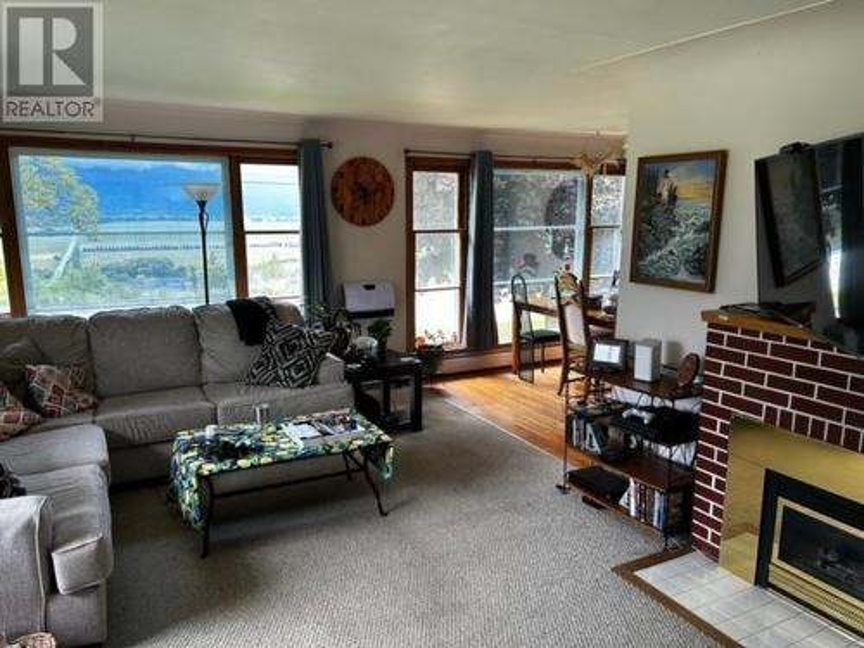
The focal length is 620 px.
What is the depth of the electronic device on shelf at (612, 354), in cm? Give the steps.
Edge pixels: (590, 354), (628, 354)
Real size ≈ 20.9 cm
Size in pixels = 628 - 590 = 38 px
Distance from the camera = focal length · real size / size in pixels = 620 · 20.9 / 38 = 341.0 cm
